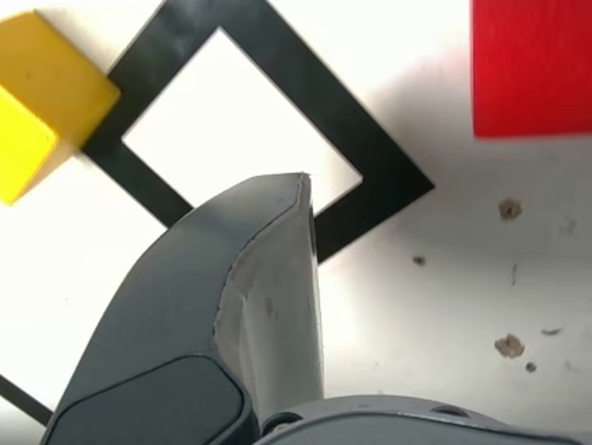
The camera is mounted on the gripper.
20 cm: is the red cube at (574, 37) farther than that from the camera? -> no
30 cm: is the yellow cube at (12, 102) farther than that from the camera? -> no
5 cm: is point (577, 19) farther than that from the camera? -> yes
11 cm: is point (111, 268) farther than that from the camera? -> yes
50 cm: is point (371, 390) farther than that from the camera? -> no
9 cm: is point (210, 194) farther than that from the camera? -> yes
